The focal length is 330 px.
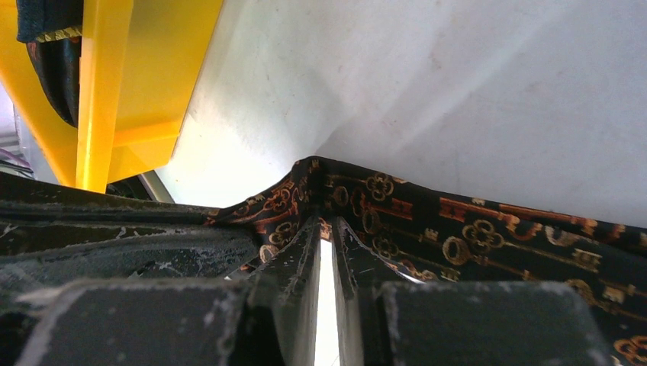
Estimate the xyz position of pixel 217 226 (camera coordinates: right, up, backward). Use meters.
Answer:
(-0.038, -0.015, -0.115)

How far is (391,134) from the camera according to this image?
5.12 inches

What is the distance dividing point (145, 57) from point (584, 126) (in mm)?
174

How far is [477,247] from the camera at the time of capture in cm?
11.2

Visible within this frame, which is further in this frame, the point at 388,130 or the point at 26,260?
the point at 388,130

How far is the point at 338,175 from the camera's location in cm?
14.4

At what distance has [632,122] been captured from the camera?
0.285 ft

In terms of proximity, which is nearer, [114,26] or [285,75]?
[114,26]

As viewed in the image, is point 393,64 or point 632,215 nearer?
point 632,215

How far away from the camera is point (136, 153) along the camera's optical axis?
199 mm

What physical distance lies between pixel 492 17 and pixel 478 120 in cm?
3.1

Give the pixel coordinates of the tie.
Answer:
(458, 237)

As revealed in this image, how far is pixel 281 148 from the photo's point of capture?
16.8 centimetres

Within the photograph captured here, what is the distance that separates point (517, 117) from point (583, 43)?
0.080ft

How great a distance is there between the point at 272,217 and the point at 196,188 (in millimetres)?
125

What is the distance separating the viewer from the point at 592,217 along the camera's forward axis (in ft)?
0.320

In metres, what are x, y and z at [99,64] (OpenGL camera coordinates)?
(-0.092, 0.048, -0.131)

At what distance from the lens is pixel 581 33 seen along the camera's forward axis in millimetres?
88
